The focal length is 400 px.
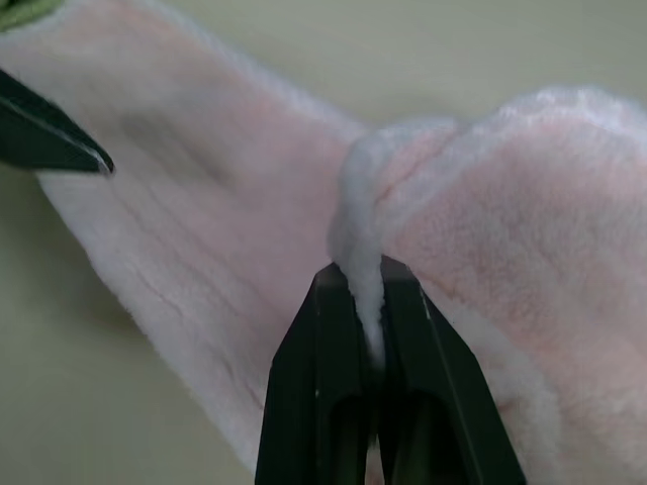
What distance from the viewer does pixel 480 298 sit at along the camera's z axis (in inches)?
3.62

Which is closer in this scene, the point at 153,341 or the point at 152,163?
the point at 153,341

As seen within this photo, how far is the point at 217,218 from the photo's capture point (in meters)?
0.150

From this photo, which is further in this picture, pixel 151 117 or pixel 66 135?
pixel 151 117

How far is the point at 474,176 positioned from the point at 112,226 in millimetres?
124

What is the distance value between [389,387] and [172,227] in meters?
0.109

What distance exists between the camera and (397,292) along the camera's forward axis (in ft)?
0.228

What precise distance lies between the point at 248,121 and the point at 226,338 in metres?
0.110

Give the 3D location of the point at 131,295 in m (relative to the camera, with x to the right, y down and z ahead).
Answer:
(-0.062, 0.018, 0.132)

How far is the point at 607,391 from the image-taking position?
8.2 centimetres

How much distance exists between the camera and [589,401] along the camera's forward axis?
81mm

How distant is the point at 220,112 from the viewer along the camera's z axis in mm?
192

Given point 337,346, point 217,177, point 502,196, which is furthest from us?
point 217,177

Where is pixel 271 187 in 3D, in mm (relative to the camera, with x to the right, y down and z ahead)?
(-19, -22, 162)

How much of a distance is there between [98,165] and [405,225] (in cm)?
8.8

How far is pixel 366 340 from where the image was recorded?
67mm

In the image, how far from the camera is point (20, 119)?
4.17 inches

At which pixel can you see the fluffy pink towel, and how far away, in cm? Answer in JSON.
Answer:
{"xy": [203, 213], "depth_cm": 15.2}
